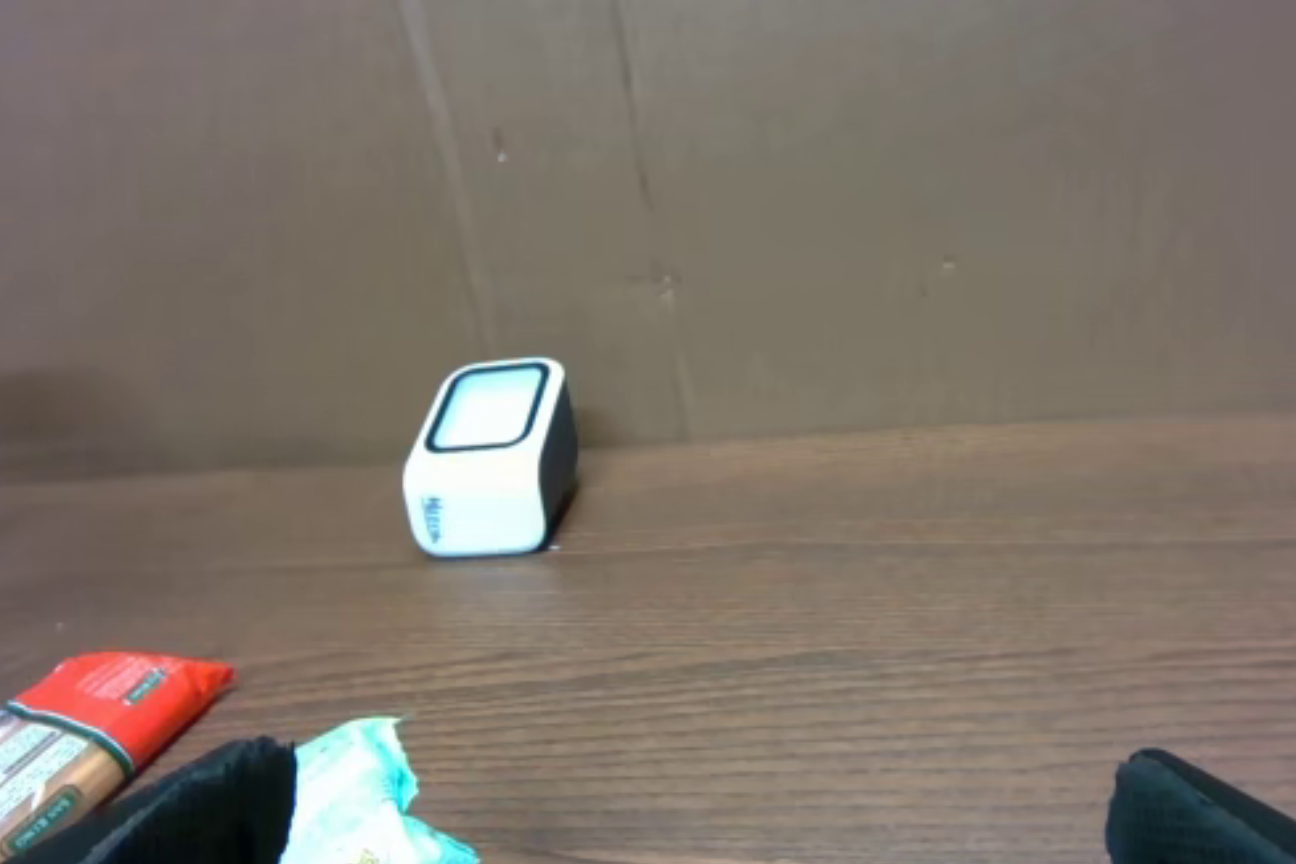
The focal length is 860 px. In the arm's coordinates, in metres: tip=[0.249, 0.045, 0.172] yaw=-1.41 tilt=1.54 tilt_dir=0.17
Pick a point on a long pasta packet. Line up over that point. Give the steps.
Long pasta packet: at (78, 732)
Spot straight below the gripper: below the picture
Error right in the picture: about -0.306 m
Error up in the picture: about 0.216 m
Picture right, in the arm's axes = (cos(yaw), sin(yaw)) = (cos(-1.41), sin(-1.41)) = (0.160, -0.987)
Picture up, in the arm's axes = (-sin(yaw), cos(yaw)) = (0.987, 0.160)
Move = error right * picture right + error up * picture up = -0.306 * (0.160, -0.987) + 0.216 * (0.987, 0.160) = (0.164, 0.337) m
Goal = tip + move = (0.249, 0.045) + (0.164, 0.337) = (0.413, 0.382) m
Length of the move = sqrt(0.164^2 + 0.337^2) = 0.375 m
Lined up before moving (within 0.02 m)? 0.375 >= 0.02, so no
